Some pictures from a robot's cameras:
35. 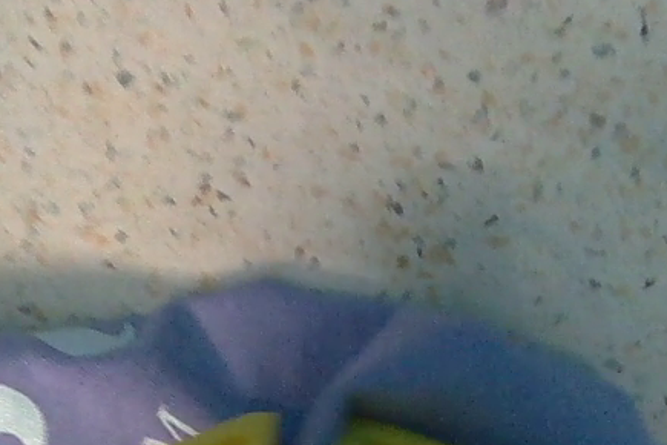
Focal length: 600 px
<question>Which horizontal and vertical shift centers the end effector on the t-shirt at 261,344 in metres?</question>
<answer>Left: 0.007 metres, then up: 0.008 metres</answer>
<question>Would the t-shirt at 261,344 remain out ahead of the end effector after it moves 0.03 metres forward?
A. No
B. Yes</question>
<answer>A</answer>
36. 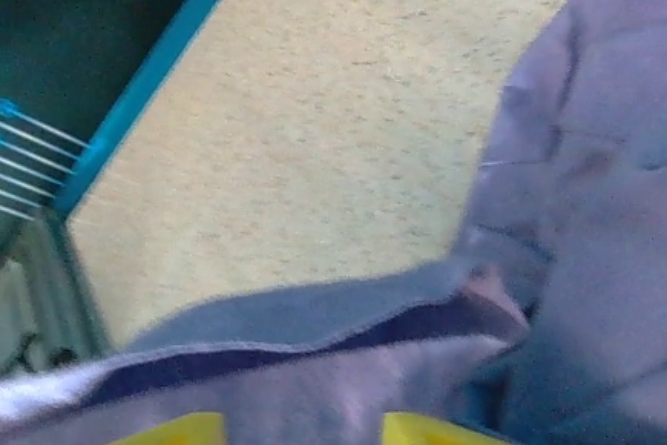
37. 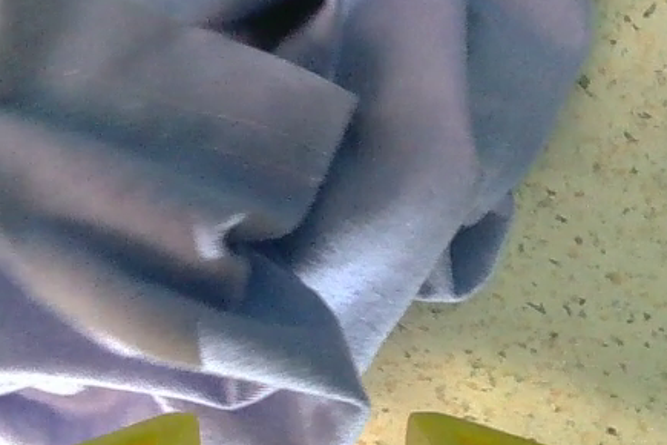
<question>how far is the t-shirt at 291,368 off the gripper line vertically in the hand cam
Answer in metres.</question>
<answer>Up: 0.002 metres</answer>
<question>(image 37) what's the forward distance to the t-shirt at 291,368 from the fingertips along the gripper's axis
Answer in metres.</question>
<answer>0.015 metres</answer>
